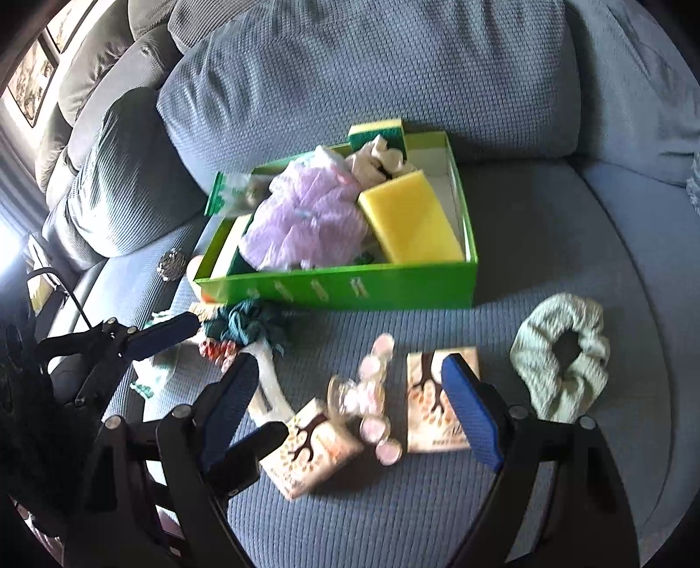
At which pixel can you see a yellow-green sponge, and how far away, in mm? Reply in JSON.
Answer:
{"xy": [379, 131], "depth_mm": 264}

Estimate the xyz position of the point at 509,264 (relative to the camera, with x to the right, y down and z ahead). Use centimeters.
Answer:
(15.5, -2.2, 23.3)

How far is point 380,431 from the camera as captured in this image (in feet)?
0.524

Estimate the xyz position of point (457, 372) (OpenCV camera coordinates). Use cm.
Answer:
(4.1, 3.3, 9.5)

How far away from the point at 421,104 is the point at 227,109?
0.839 feet

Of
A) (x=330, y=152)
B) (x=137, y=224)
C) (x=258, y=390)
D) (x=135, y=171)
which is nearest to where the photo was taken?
(x=258, y=390)

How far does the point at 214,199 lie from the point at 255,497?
33.2 centimetres

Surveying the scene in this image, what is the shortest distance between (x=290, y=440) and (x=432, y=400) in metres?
0.109

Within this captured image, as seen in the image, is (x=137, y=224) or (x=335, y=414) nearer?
(x=335, y=414)

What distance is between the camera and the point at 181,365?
28.2 cm

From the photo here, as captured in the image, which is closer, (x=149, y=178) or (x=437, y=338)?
(x=437, y=338)

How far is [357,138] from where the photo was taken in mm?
276

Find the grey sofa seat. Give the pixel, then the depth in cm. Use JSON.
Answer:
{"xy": [547, 227], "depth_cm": 24.3}

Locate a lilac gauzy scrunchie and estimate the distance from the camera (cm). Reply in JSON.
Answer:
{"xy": [306, 219], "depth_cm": 22.9}

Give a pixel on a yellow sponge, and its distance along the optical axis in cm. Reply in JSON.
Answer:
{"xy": [411, 223], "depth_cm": 21.9}

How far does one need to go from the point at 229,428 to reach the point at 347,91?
33.7 cm

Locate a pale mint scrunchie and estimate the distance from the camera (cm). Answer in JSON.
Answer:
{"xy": [562, 354], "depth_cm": 16.7}

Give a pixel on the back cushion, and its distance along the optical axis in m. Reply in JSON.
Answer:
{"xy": [372, 74], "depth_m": 0.240}

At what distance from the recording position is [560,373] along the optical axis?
15.5 cm

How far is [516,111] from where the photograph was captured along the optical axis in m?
0.232

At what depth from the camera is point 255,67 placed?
24.5 centimetres

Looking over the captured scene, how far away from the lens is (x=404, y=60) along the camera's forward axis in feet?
0.721

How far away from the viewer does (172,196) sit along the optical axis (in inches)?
17.05
